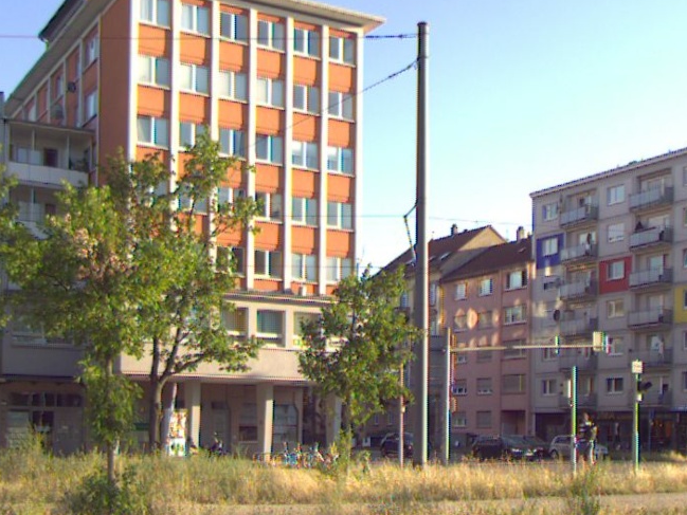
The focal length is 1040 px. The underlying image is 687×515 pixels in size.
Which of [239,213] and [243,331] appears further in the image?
[243,331]

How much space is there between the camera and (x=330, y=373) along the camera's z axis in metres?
21.8

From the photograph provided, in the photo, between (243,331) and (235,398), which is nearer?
(243,331)

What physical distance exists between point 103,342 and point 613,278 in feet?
231

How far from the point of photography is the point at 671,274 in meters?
75.6

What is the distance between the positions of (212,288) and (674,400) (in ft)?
140

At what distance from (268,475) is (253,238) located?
106 feet

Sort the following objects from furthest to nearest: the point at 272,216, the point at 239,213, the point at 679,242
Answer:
the point at 679,242 → the point at 272,216 → the point at 239,213

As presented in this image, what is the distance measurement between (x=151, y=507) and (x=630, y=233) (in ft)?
224

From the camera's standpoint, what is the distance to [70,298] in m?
14.6

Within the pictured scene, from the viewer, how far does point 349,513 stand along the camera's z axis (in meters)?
15.1

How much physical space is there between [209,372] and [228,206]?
8.55 metres

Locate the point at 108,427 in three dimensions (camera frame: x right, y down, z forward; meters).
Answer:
(-3.31, 2.29, 14.39)

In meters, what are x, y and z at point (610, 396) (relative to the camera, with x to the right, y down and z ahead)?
(20.31, 10.18, 79.42)

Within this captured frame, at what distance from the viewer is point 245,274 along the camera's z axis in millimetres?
52348

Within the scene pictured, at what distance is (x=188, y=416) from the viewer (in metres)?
52.0

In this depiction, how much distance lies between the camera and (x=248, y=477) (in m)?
20.8

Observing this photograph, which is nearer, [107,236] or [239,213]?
[107,236]

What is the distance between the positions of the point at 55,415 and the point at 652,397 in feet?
141

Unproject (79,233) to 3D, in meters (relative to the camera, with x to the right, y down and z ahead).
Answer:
(-3.57, -0.30, 14.13)

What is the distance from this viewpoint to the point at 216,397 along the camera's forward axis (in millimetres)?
59627

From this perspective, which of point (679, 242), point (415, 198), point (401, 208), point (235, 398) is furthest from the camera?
point (679, 242)

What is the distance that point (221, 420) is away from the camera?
57.6m
